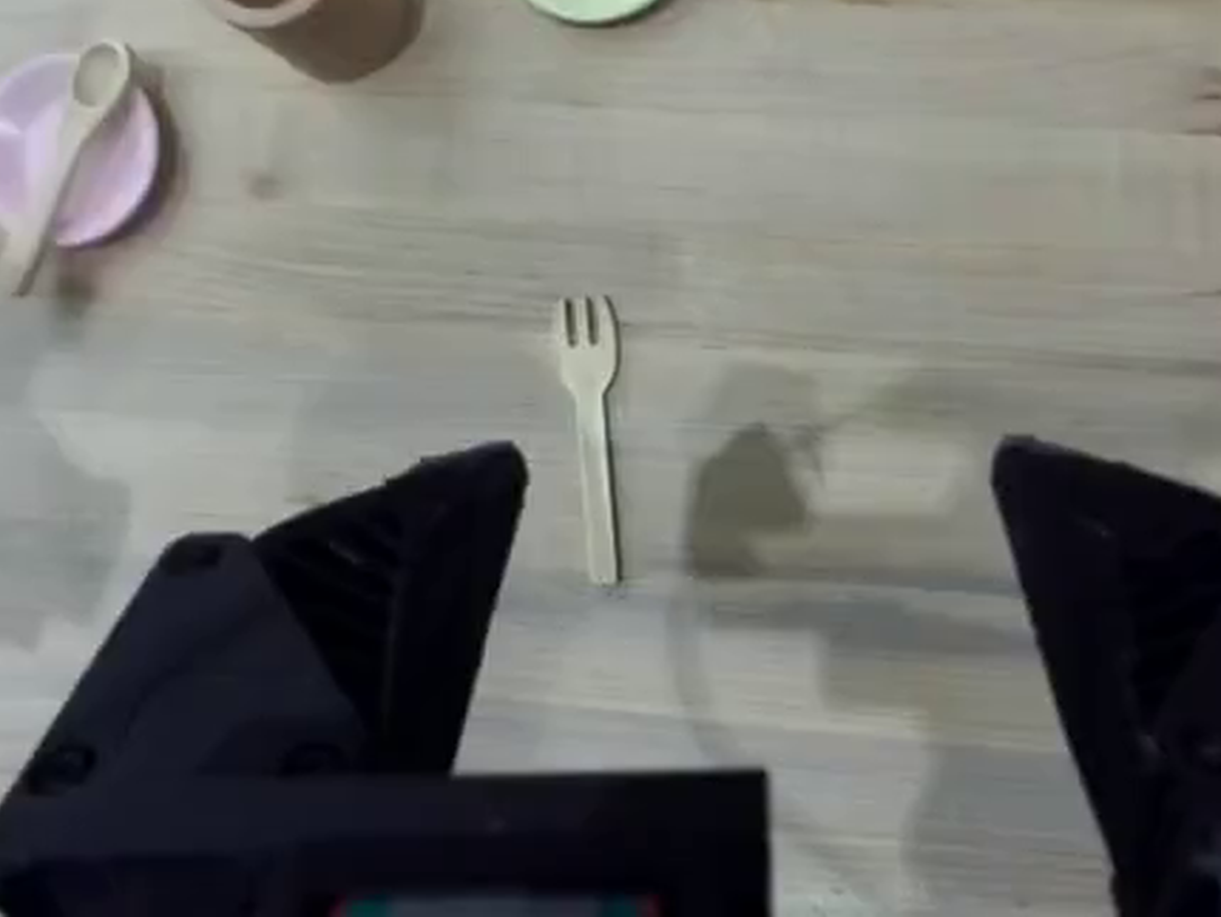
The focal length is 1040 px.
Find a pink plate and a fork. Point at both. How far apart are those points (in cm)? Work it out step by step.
Pink plate: at (15, 132), depth ≈ 42.7 cm
Fork: at (583, 316), depth ≈ 40.6 cm
Difference in the image plane ≈ 25.0 cm
Depth difference = 42.7 − 40.6 = 2.1 cm
Total distance = √(difference in the image plane² + depth difference²) = √(25.0² + 2.1²) = 25.1 cm
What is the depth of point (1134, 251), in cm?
39.3
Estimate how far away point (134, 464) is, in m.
0.42
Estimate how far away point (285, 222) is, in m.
0.42
